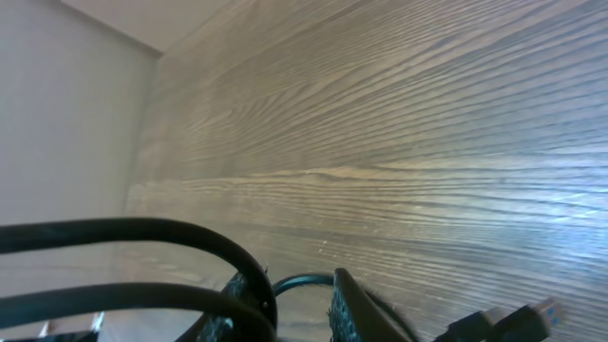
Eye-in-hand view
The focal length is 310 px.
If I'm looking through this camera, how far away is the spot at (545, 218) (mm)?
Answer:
213mm
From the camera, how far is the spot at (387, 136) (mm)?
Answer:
315mm
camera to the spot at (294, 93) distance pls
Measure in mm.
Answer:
432mm
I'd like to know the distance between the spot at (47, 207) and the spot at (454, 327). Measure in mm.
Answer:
871mm
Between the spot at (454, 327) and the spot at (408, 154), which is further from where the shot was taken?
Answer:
the spot at (408, 154)
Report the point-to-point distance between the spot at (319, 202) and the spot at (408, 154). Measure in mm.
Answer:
117mm
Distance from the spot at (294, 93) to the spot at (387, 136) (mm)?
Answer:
167mm
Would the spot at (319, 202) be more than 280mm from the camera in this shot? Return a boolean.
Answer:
true
